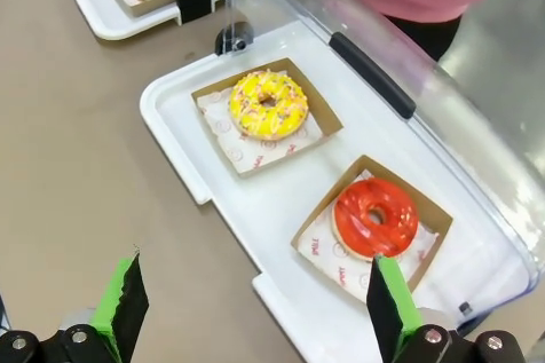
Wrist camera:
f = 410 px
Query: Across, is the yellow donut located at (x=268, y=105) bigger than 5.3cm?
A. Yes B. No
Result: A
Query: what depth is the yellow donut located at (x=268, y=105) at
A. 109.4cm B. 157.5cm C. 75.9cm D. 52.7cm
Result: D
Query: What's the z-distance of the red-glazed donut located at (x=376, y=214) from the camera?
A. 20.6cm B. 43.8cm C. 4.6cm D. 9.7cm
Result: B
